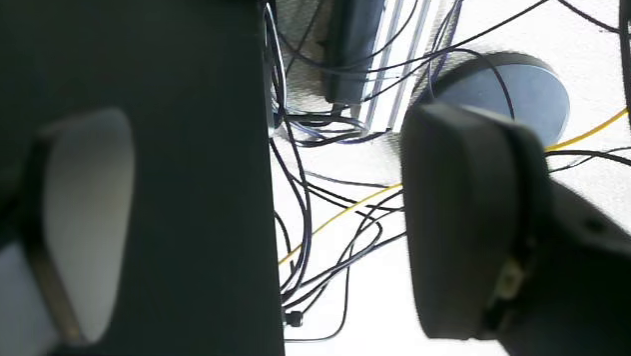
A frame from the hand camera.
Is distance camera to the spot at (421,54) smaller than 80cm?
yes
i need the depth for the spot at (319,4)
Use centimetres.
44.3cm
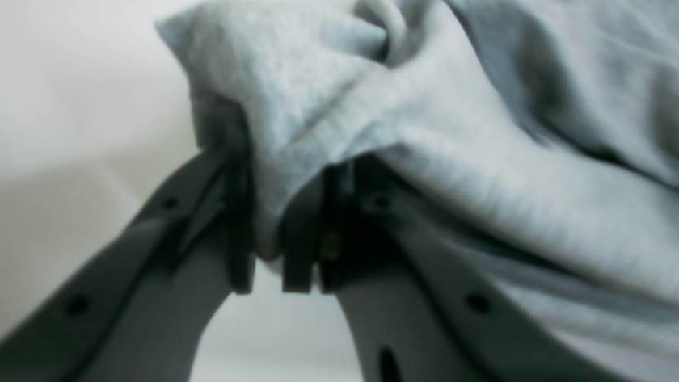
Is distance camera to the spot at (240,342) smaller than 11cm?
no
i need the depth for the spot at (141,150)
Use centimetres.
25.0cm
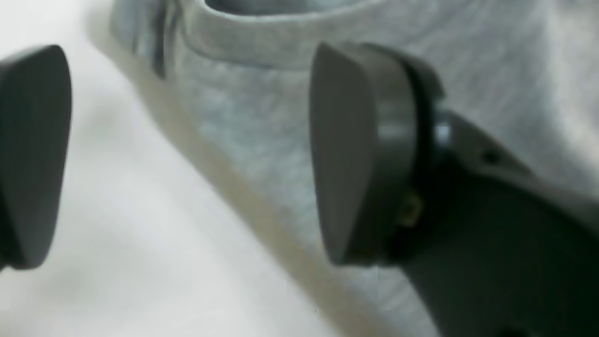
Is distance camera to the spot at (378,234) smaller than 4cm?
no
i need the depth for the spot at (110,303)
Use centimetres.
20.3cm
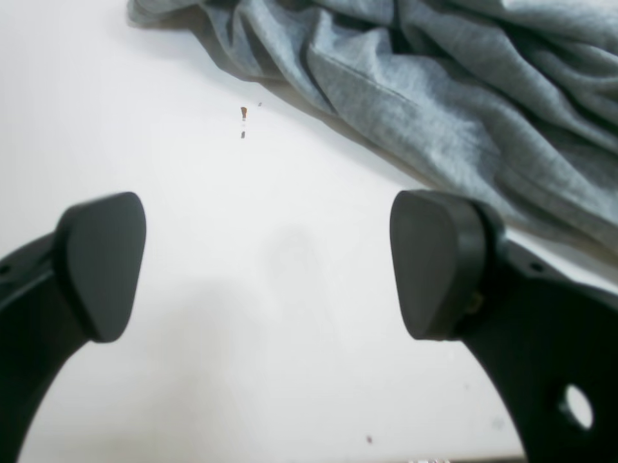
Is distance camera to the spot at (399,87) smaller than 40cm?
yes
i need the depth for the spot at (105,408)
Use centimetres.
14.7cm
